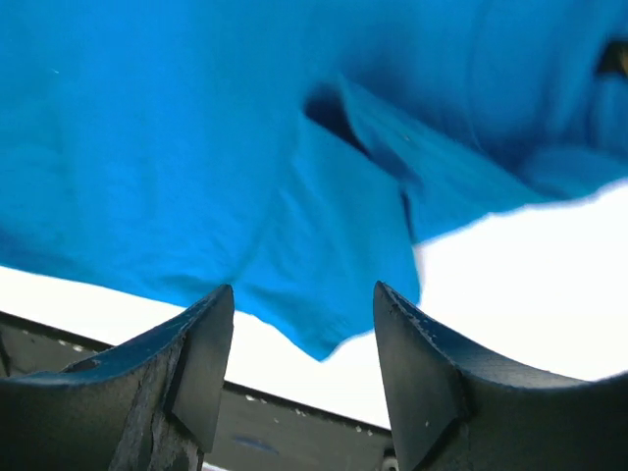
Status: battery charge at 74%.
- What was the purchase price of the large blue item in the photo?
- The purchase price cannot be determined from the photo.
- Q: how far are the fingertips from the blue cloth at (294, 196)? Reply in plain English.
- The distance separating the blue cloth at (294, 196) from the fingertips is 111 mm.
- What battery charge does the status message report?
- 74%.
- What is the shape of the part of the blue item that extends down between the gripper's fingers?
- It tapers to a roughly triangular point.
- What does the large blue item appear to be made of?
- Soft woven or knitted fabric.
